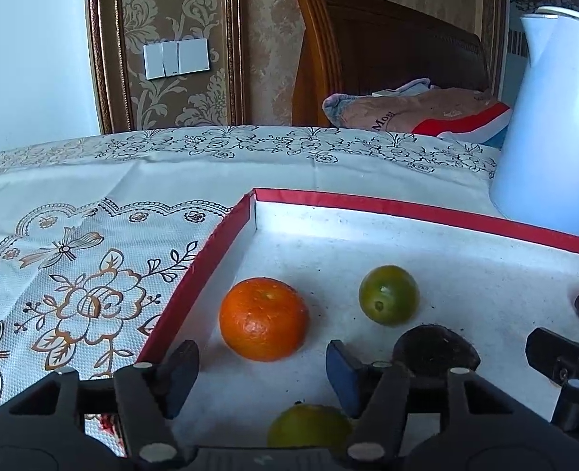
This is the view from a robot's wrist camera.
**Question:** How far back is the spot at (286, 224) relative to the spot at (215, 283), as seen by the camera in metres?
**Answer:** 0.059

**Question:** camera distance: the spot at (31, 341) less than the spot at (113, 188)?
**Answer:** yes

**Question:** Tell me which of the spot at (382, 64) and the spot at (231, 375) sits nearer to the lens.
**Answer:** spot at (231, 375)

**Question:** How far is the spot at (433, 370) from me, looking through this camera in metres?
**Answer:** 0.140

**Question:** need distance the spot at (286, 224) to the spot at (433, 370)
In metres, please.
**Answer:** 0.150

